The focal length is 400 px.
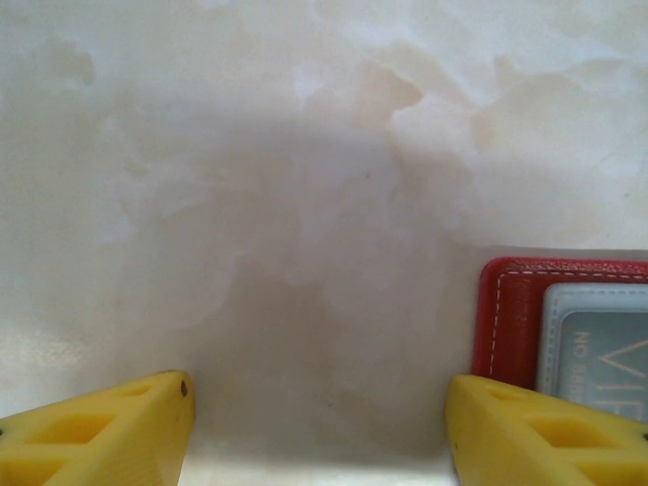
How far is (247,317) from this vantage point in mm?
91

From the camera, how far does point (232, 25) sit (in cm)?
8.2

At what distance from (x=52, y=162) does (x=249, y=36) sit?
0.167 feet

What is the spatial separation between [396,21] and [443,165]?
31mm

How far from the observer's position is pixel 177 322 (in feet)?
0.300

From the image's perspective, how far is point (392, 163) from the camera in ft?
0.281

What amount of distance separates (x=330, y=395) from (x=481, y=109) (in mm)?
72

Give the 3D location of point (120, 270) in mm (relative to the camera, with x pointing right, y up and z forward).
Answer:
(-44, -6, 90)

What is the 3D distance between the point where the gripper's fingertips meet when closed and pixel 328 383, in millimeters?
3

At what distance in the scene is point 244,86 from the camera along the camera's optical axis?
8.4 cm

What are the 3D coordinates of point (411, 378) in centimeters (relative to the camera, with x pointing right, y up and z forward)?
(2.2, -3.1, 9.3)

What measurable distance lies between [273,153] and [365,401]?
0.199 feet

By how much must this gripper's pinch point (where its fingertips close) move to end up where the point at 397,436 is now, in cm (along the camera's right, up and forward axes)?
(1.8, -1.1, 0.1)

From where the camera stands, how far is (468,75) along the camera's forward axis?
8.3 cm

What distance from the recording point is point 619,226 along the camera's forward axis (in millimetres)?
87

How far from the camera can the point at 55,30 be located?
0.270ft

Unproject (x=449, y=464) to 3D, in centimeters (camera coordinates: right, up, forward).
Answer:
(3.2, -5.3, 9.6)

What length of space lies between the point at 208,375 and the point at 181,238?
0.107ft

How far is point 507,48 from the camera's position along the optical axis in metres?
0.082

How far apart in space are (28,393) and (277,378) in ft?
0.198

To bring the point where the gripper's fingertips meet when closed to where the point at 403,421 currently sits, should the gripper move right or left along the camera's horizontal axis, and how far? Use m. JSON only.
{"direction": "right", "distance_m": 0.020}

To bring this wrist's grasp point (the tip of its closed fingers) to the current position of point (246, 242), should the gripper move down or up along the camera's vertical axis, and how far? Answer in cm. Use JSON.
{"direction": "up", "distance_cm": 3.5}
